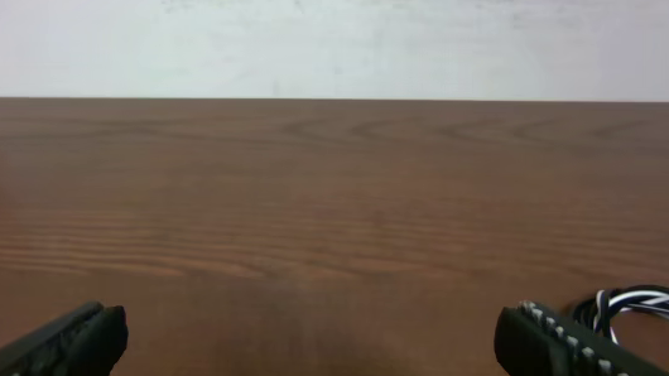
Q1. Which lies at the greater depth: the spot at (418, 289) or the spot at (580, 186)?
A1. The spot at (580, 186).

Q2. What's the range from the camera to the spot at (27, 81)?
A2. 575 millimetres.

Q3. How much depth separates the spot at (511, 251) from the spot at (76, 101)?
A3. 229 millimetres.

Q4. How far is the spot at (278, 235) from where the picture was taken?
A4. 358 millimetres.

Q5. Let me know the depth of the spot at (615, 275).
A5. 334 millimetres.

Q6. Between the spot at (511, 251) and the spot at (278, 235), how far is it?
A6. 199 millimetres.

